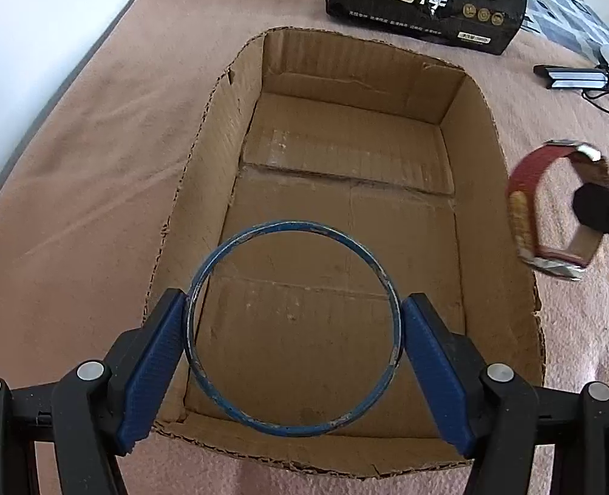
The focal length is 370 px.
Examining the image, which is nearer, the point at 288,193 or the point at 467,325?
the point at 467,325

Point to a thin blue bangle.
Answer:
[291, 231]

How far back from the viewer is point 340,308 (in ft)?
0.682

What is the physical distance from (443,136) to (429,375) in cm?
23.6

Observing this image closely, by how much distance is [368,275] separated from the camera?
0.721 ft

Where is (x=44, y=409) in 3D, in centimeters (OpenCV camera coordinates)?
(-6.1, 4.1, 6.7)

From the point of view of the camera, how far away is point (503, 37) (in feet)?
1.162

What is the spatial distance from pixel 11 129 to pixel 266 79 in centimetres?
22.4

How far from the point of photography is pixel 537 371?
0.471 ft

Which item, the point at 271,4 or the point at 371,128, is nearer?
the point at 371,128

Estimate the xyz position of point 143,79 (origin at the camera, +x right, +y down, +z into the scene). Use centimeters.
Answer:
(-14.1, -14.4, 28.1)

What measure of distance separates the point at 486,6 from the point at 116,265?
0.443m

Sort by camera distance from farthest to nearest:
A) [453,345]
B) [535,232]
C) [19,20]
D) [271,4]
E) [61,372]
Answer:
[271,4] > [19,20] > [61,372] > [535,232] > [453,345]

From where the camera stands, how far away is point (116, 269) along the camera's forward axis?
0.667 ft

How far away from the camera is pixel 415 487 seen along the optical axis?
0.559ft

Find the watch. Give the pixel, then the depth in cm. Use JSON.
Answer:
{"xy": [528, 176], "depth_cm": 13.5}

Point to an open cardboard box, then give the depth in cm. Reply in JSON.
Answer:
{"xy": [475, 161], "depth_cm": 23.1}

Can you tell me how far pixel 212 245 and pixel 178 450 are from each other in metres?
0.117

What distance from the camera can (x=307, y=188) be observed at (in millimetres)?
243

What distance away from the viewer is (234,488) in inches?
6.44
